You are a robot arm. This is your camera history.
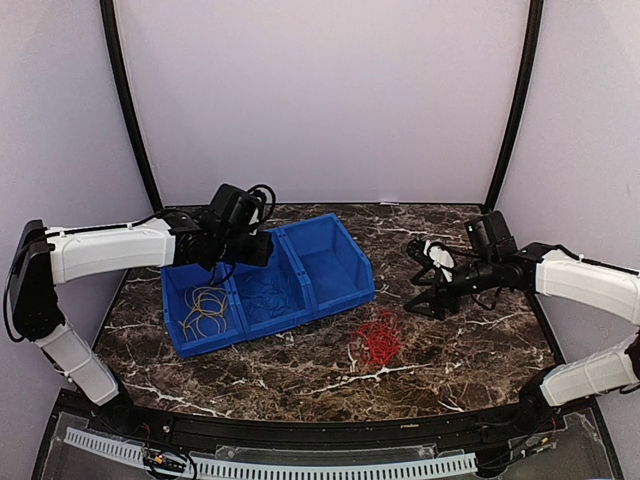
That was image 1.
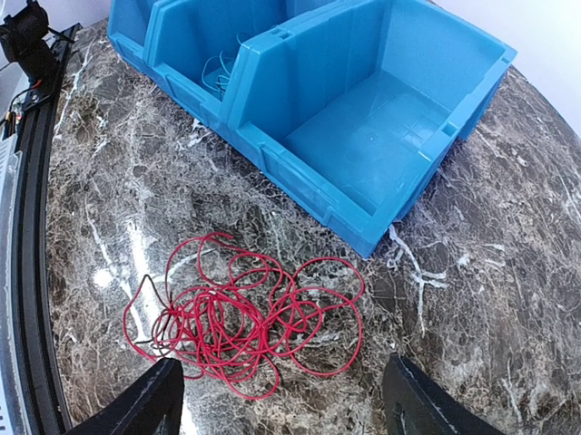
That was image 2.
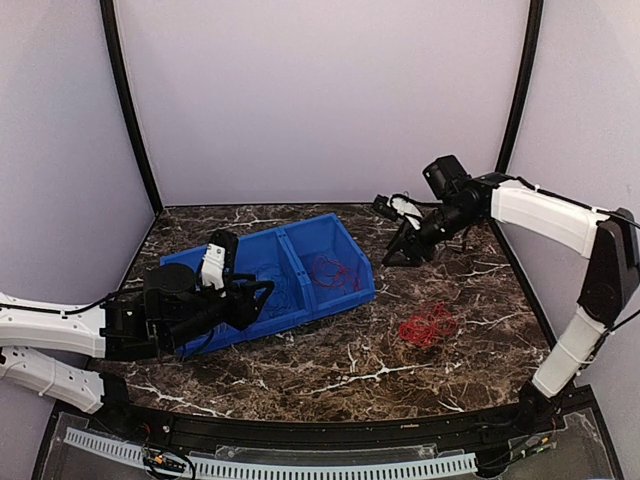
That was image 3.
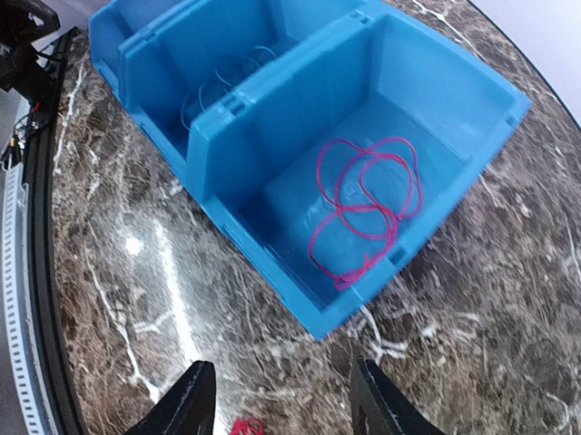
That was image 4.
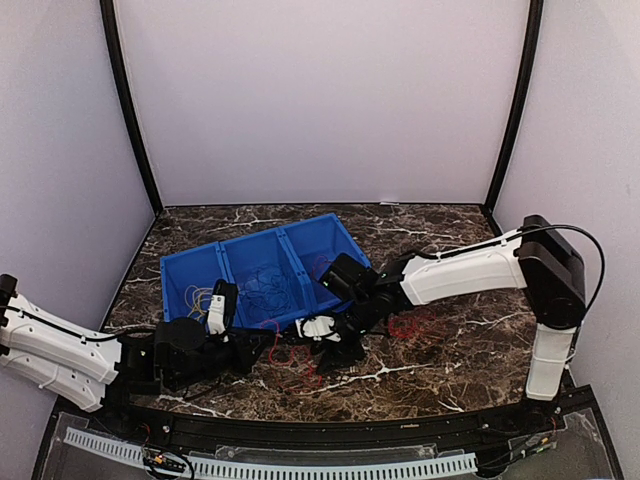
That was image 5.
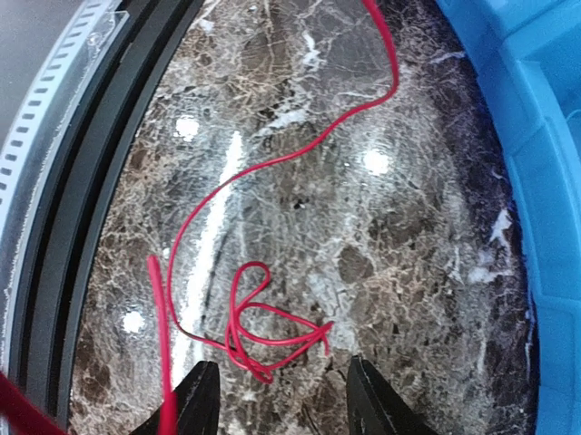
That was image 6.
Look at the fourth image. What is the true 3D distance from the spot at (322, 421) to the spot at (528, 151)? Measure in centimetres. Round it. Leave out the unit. 36
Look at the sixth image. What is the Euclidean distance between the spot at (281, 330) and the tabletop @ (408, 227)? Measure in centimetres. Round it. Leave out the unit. 7
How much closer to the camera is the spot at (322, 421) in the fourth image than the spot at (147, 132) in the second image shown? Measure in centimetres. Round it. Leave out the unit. 9
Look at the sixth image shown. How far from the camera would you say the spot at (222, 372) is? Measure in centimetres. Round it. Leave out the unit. 13
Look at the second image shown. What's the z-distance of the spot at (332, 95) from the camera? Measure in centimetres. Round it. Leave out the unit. 31
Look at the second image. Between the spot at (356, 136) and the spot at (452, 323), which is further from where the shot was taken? spot at (356, 136)
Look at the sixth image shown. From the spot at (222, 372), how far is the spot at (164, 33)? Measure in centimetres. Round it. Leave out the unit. 21
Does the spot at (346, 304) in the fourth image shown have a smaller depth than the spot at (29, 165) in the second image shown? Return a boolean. True
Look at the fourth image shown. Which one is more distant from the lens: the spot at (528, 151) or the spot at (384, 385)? spot at (528, 151)
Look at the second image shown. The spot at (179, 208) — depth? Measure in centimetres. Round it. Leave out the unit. 28
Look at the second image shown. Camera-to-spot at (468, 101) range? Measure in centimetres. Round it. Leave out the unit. 17
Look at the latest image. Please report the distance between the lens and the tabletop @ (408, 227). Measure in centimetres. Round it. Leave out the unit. 14
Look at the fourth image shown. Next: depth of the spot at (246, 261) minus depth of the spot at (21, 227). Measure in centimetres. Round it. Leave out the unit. -6
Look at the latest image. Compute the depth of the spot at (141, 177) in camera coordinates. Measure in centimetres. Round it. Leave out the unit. 15
